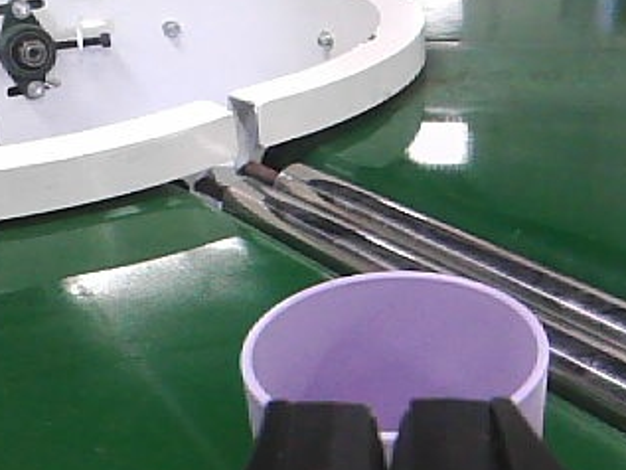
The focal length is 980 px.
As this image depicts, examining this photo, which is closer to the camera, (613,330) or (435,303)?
(435,303)

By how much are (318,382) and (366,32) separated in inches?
25.44

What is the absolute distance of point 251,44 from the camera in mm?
1064

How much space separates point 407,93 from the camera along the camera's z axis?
2.511 ft

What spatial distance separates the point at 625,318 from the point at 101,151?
0.320 metres

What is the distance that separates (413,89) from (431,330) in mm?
518

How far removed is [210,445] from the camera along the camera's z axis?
385 mm

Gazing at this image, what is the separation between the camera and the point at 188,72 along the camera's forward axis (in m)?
1.103

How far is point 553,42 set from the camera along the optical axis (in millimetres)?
863

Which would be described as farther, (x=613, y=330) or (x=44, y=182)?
(x=44, y=182)

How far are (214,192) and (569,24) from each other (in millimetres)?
459

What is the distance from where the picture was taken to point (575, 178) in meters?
0.586

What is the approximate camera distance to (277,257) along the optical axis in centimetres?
52.6

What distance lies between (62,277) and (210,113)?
0.159 metres

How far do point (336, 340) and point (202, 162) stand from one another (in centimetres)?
36.0

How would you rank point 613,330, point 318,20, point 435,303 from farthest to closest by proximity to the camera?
point 318,20
point 613,330
point 435,303

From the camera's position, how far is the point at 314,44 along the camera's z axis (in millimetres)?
1006

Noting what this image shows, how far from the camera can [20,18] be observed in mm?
1043

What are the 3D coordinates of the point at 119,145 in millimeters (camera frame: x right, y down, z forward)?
(-115, -54, 596)

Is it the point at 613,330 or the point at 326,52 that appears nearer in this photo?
the point at 613,330

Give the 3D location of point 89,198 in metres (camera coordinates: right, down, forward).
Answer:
(-0.133, -0.022, 0.596)

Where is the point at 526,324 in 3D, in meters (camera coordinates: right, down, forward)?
(0.055, 0.023, 0.249)

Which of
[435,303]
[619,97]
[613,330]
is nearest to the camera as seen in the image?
[435,303]
